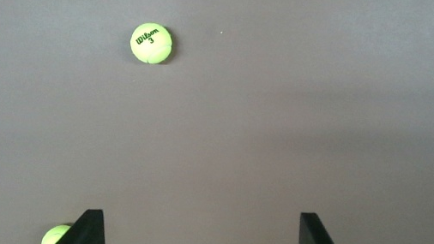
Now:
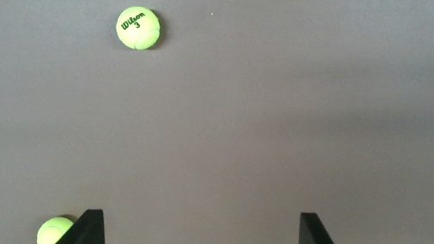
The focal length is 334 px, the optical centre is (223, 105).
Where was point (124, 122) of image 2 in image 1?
[133, 133]
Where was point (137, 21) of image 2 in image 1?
[151, 37]
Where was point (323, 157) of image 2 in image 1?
[324, 172]
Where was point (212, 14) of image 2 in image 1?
[221, 32]
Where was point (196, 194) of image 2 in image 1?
[200, 206]
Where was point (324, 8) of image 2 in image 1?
[328, 31]
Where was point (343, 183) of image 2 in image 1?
[343, 199]
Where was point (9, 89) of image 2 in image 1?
[22, 97]
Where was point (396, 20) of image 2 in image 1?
[395, 43]
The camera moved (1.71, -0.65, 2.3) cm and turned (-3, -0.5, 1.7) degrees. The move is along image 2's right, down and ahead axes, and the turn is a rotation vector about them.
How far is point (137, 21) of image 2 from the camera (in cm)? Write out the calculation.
Match in image 1: (151, 37)
Lens distortion: small
With the camera's turn undone = (151, 37) rotated by (3, 0.5, -1.7) degrees = (151, 21)
Shift in x = 151 − 137 = 14 px
Pixels from centre = 151 − 223 = -72 px
Depth = (focal length × move right − pixels from centre × move ahead) ÷ shift = (334 × 1.71 − (-72) × 2.3) ÷ 14 = (571.14 − (-165.6)) ÷ 14 = 736.74 ÷ 14 = 52.6 cm
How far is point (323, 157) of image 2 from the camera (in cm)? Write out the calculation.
Match in image 1: (324, 172)
Lens distortion: small
With the camera's turn undone = (324, 172) rotated by (3, 0.5, -1.7) degrees = (328, 151)
Shift in y = 151 − 157 = -6 px, too small to triangulate
Estimated depth ≈ 62.4 cm
